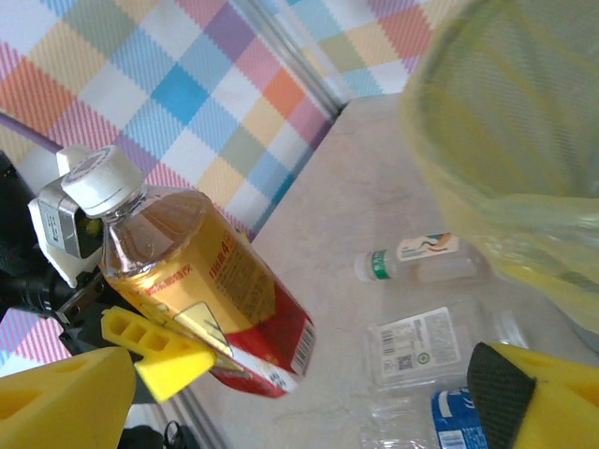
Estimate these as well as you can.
Q: I need to know: is the point at column 492, row 211 nearer the camera than the point at column 285, row 402 is? Yes or no?
A: Yes
Q: Measure the straight-line distance from the point at column 478, row 306 to the point at column 429, row 37. In centimeters, please.
A: 46.0 centimetres
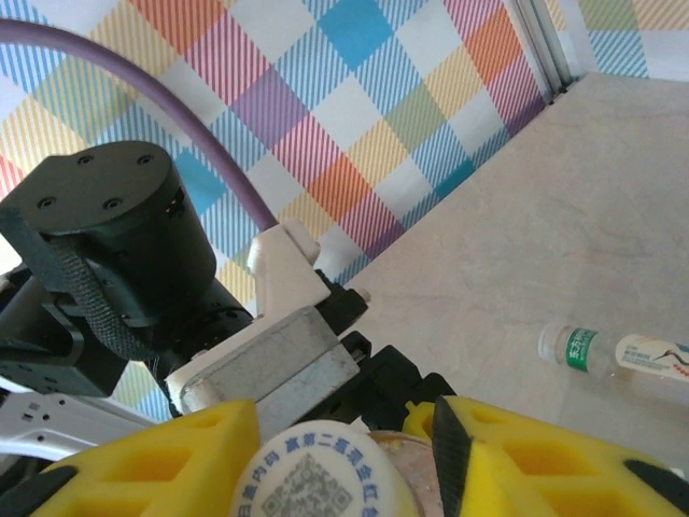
Q: I need to know: is the point at column 656, row 59 nearer the camera than the point at column 104, row 265 is? Yes or no?
A: No
Q: Measure the straight-line distance from the point at column 579, row 292 to the point at column 145, row 110. In centimeters, please.
A: 59.4 centimetres
